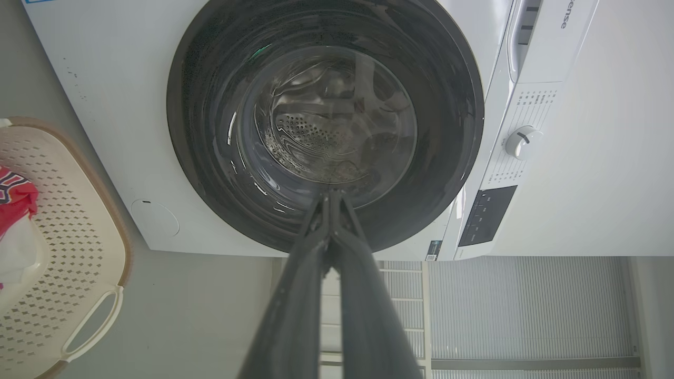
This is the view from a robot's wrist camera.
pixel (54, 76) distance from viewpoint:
16.5 in
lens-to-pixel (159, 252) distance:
27.8 in
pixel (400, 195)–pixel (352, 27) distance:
11.3 in
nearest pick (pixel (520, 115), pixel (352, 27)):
Pixel (352, 27)
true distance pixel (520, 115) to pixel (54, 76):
31.3 in
